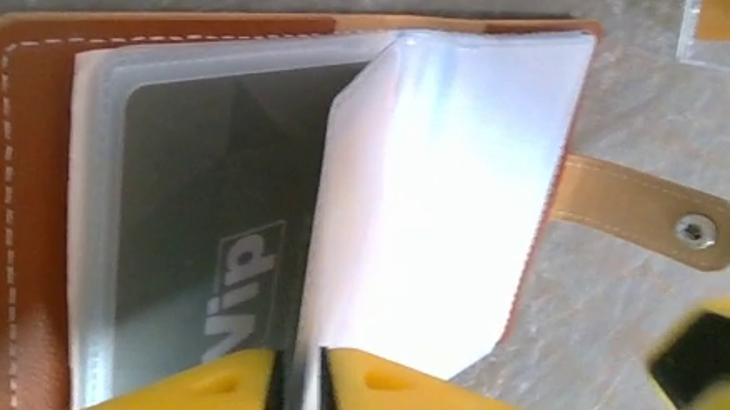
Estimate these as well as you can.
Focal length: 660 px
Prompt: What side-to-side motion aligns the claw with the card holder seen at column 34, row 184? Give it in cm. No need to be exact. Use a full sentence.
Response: The arm's lateral step to align the jaws with the card holder seen at column 34, row 184 is 4cm to the left.

